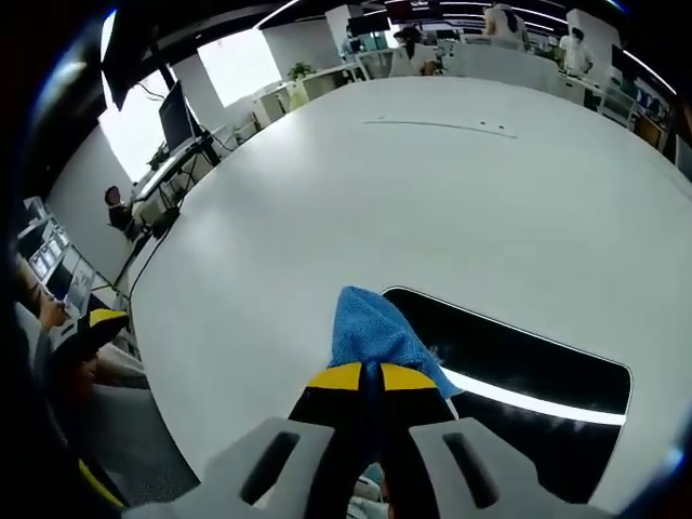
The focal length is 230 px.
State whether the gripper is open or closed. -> Closed, on a cloth
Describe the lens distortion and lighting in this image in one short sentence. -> The view is strongly curved by a fisheye lens, with bright windows and dark corners.
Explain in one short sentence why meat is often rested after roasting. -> Resting lets the juices settle back into the meat so that fewer run out when it is cut.
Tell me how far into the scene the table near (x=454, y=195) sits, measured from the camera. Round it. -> 8 in.
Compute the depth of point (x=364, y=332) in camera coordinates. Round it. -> 4 in.
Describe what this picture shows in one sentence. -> A gripper with yellow and black tips holds a blue cloth by a shiny black rectangular object on a white table, with people and desks in an office behind.
